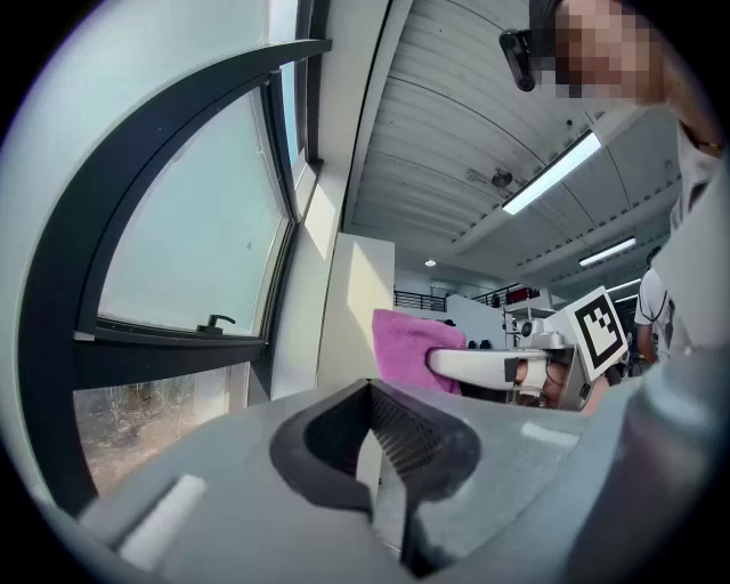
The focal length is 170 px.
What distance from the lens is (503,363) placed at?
0.117 m

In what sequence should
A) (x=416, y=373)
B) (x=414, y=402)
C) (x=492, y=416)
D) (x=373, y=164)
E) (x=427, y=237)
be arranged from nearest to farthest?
(x=492, y=416), (x=414, y=402), (x=416, y=373), (x=373, y=164), (x=427, y=237)

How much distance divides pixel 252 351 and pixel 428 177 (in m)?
2.277

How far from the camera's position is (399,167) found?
64.04 inches

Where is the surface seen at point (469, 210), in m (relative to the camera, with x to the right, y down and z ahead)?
(1.445, -1.183, 2.083)

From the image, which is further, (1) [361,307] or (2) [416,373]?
(1) [361,307]

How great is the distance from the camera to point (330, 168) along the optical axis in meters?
1.332

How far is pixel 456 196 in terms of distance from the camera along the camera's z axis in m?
1.898

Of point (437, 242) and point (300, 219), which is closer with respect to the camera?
point (300, 219)

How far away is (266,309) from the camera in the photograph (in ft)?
2.770

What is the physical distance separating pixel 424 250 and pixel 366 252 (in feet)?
6.932

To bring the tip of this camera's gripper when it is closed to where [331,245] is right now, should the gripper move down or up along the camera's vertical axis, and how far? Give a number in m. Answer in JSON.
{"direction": "up", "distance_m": 0.374}

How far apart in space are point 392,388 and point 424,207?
259.1 centimetres

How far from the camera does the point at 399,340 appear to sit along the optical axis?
0.165 metres

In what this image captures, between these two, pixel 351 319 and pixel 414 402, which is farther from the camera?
pixel 351 319

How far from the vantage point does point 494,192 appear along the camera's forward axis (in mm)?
1655

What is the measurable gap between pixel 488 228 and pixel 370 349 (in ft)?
7.825

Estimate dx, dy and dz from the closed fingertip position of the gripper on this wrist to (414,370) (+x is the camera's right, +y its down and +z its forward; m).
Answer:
(0.038, 0.020, 0.045)

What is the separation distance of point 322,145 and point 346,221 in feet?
4.231

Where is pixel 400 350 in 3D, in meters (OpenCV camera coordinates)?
(0.033, 0.056, 0.162)

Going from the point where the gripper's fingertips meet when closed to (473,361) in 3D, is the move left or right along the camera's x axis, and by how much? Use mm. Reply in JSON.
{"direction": "right", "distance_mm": 86}

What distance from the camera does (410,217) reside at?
2.452 metres

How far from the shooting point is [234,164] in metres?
0.392

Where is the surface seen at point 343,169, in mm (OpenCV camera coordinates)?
(-209, -1135, 1357)

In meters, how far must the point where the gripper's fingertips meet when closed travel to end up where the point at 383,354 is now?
0.055

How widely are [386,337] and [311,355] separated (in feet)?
2.789

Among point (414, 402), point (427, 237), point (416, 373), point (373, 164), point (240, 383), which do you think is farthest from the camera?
point (427, 237)
